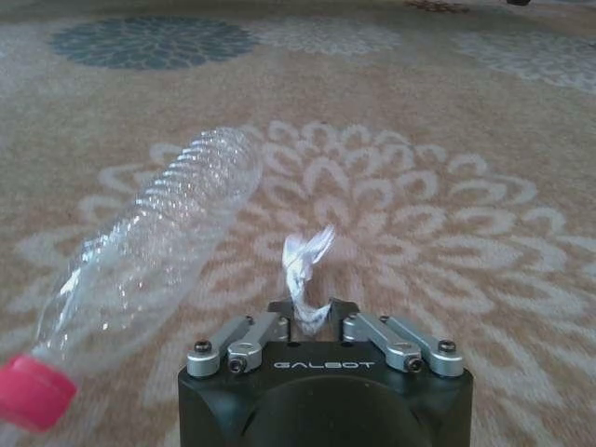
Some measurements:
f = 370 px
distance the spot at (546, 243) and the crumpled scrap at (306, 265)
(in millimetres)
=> About 198 millimeters
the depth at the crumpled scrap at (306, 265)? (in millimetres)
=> About 249 millimeters
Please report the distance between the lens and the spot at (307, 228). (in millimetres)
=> About 288 millimeters
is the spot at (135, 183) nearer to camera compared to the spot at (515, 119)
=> Yes
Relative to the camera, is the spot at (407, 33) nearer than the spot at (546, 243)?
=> No
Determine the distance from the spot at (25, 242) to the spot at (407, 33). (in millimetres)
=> About 835 millimeters
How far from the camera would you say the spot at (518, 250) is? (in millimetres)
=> About 282 millimeters
